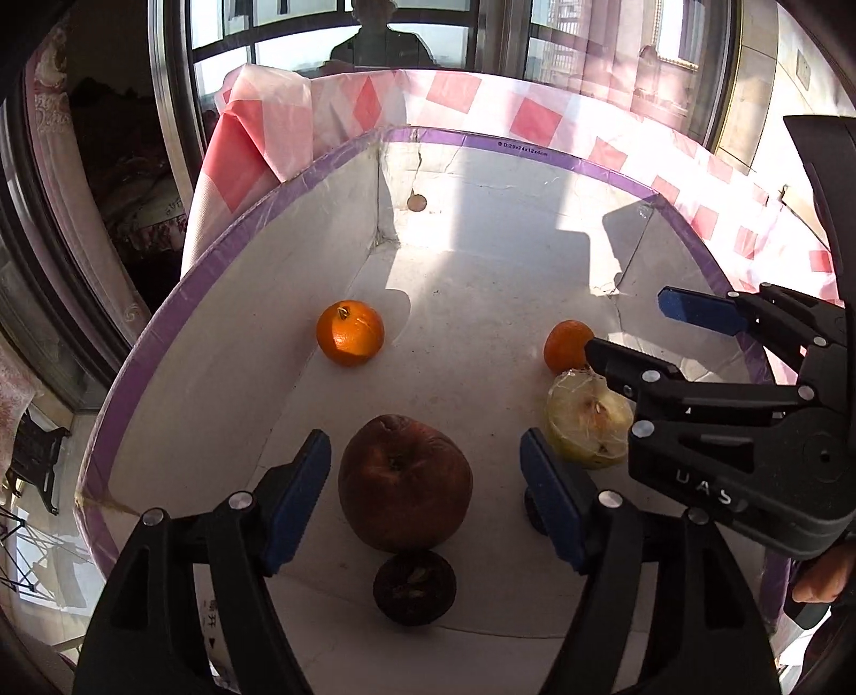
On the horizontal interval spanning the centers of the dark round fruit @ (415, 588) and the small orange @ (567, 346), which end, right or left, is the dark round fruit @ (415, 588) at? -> Left
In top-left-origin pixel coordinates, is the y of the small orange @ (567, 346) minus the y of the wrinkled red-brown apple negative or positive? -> Negative
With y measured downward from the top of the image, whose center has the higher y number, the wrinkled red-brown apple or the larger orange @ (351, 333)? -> The wrinkled red-brown apple
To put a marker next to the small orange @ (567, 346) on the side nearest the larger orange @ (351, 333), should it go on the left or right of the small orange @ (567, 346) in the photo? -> Left
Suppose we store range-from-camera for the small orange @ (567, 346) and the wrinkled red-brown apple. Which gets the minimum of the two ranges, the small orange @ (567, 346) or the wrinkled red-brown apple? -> The wrinkled red-brown apple
